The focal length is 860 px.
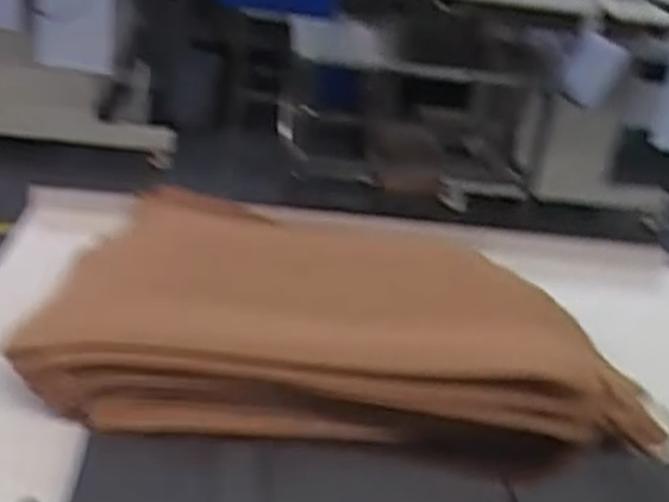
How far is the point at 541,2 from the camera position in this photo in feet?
8.473

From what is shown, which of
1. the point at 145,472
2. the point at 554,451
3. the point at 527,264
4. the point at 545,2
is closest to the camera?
the point at 145,472

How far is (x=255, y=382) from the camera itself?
520 millimetres

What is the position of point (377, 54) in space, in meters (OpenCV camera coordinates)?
(0.137, -0.623, 2.697)

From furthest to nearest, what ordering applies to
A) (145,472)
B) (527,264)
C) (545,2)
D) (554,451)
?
(545,2) → (527,264) → (554,451) → (145,472)

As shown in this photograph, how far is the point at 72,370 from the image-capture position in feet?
1.678

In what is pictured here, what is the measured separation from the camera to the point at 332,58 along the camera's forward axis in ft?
8.696

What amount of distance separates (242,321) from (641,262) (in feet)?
1.529

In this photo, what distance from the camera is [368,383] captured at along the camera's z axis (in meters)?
0.529

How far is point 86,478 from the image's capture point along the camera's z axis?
469 millimetres

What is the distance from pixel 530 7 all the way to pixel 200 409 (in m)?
2.412

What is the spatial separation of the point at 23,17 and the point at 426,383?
255.8 centimetres

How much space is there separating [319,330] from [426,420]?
0.091 m

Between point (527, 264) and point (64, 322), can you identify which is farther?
point (527, 264)

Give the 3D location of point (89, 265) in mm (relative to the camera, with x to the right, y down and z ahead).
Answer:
(-187, 11, 656)

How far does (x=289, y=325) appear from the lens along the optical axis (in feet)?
1.821

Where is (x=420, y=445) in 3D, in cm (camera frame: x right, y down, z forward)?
(5.2, 11.8, 52.1)

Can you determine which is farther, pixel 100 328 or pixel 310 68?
pixel 310 68

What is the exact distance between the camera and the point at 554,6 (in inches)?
105.23

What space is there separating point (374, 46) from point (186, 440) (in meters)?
2.392

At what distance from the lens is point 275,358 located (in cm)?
52.8

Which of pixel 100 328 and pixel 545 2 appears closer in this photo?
pixel 100 328

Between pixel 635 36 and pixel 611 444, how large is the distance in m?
2.479
